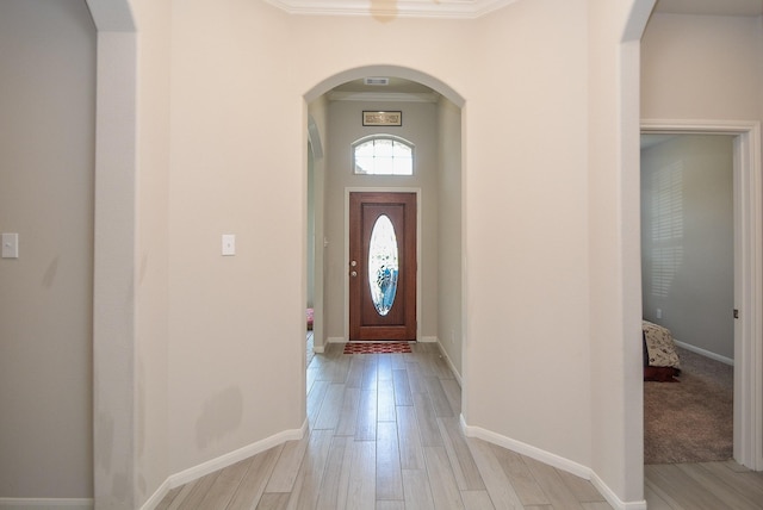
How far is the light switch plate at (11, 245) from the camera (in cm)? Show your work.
Edges: (10, 232), (10, 258)
Actual span ≈ 11.6 cm
Apparent span = 258 - 232 = 26 px
Focal length ≈ 390 px
Distance from the camera = focal length × actual span / apparent span = 390 × 11.6 / 26 = 174.0 cm
